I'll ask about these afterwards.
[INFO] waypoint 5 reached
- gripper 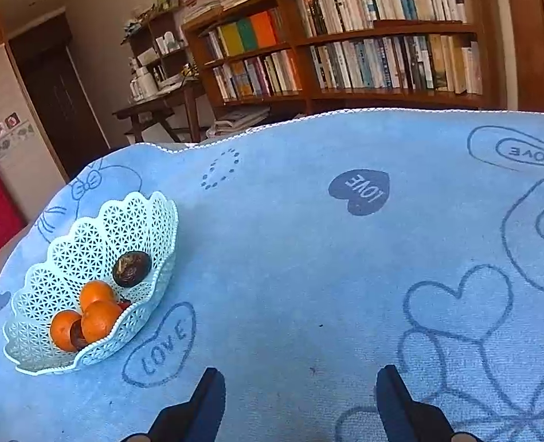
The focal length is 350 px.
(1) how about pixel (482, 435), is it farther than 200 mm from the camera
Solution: no
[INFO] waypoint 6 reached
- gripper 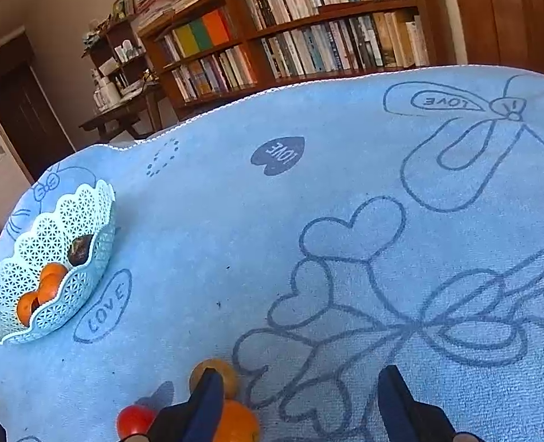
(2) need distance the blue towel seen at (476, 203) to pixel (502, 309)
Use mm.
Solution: 89
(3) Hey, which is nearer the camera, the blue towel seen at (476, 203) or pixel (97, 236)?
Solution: blue towel seen at (476, 203)
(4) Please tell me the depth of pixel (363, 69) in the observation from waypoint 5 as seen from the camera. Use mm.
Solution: 1318
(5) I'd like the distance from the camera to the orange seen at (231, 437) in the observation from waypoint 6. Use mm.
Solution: 130
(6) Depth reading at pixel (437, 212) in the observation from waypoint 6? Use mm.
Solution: 224
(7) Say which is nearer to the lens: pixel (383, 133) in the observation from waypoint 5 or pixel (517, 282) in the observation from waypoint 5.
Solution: pixel (517, 282) in the observation from waypoint 5
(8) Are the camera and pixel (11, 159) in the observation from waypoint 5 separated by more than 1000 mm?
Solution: yes
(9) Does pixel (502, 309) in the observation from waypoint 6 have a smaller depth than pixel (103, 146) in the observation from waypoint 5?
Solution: yes
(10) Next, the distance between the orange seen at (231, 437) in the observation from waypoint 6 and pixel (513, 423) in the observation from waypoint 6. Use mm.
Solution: 125
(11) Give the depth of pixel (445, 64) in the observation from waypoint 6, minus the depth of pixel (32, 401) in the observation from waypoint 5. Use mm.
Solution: 820
